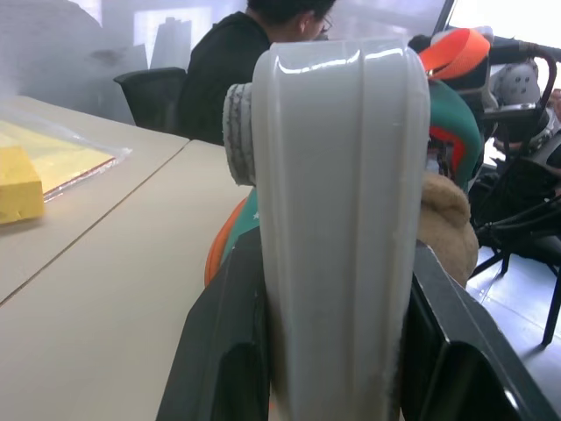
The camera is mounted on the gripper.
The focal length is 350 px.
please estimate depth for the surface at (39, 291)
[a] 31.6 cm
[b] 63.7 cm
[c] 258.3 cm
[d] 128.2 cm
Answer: a
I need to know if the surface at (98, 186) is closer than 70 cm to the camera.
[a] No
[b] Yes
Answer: b
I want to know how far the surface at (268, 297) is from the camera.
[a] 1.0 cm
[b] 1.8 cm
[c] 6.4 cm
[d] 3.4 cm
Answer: c
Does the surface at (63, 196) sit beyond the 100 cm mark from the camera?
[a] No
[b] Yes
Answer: a
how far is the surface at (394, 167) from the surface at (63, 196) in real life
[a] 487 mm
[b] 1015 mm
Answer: a
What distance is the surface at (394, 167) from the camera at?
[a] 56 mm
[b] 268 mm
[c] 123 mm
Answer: a
